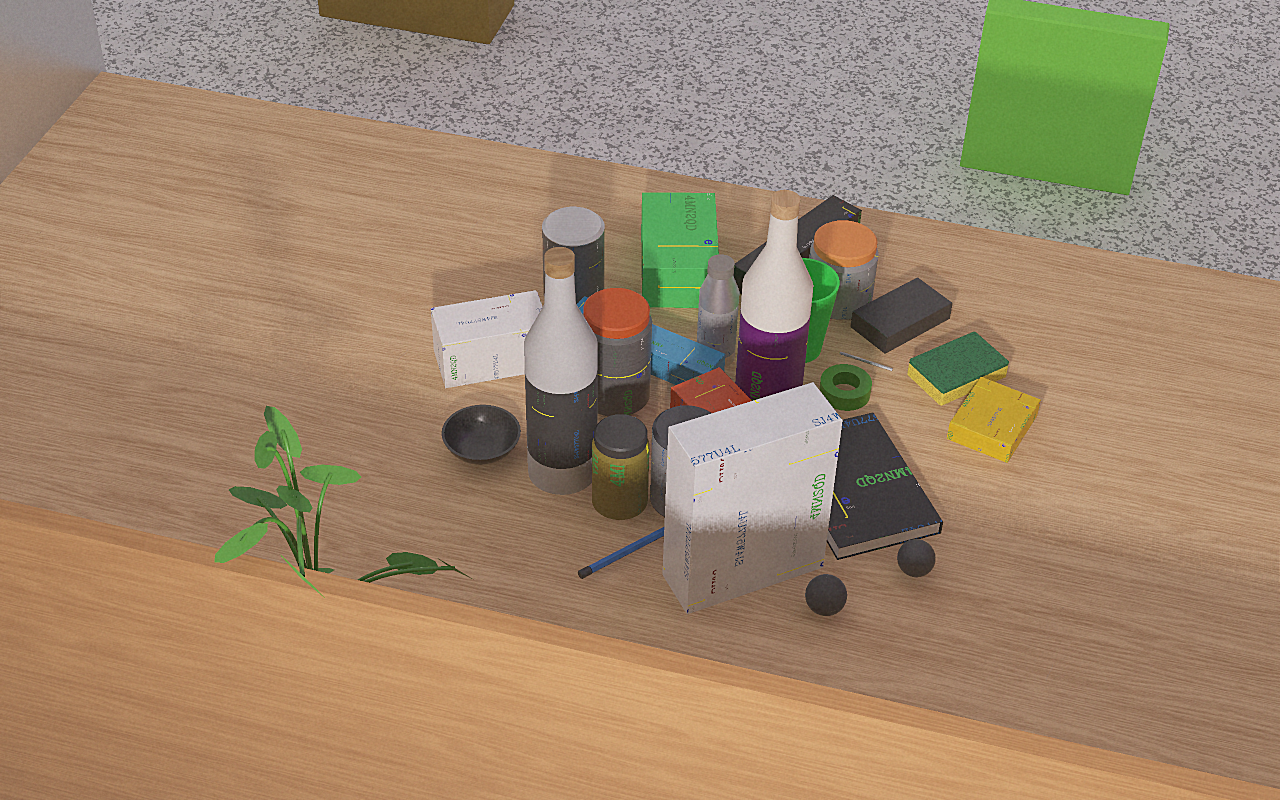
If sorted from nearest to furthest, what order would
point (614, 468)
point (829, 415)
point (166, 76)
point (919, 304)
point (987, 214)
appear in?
point (829, 415), point (614, 468), point (919, 304), point (987, 214), point (166, 76)

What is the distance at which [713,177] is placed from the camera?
356.1 cm

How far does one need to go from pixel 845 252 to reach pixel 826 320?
0.093 meters

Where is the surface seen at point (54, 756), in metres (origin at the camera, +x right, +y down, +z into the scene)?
(-0.573, 0.349, 1.789)

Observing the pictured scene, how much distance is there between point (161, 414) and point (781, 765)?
0.922 m

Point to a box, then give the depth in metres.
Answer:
(901, 315), 2.176 metres

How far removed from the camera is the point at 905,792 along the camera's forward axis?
1.462m

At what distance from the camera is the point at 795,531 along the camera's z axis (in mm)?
1854

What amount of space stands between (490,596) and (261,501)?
0.967 feet

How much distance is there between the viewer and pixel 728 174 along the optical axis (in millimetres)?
3570

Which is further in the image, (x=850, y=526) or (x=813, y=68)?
(x=813, y=68)

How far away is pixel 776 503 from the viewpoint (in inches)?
71.28

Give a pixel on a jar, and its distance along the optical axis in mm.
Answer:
(621, 349), 2000 mm

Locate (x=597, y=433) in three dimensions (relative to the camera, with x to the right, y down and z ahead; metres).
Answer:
(-0.044, 0.035, 1.902)

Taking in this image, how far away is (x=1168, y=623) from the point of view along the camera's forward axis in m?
1.871

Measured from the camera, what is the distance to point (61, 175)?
2.391 meters

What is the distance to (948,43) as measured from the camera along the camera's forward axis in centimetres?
393.0

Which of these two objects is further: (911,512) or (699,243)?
(699,243)

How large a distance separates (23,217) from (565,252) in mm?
879
